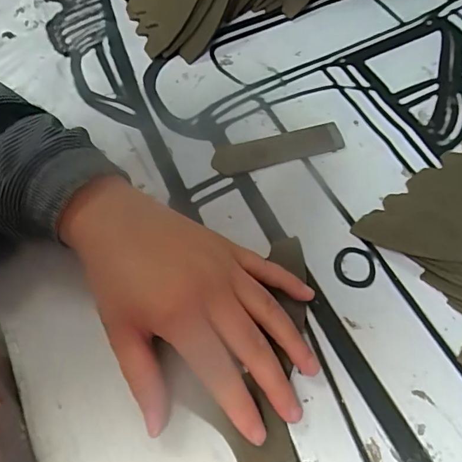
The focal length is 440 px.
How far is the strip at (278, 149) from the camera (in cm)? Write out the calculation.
Endpoints: (211, 164), (342, 136)
Real span: about 11.1 cm
Apparent span = sqrt((342 - 211)^2 + (164 - 136)^2) = 134 px
Distance from the camera = focal length * real span / apparent span = 440 * 11.1 / 134 = 36.4 cm
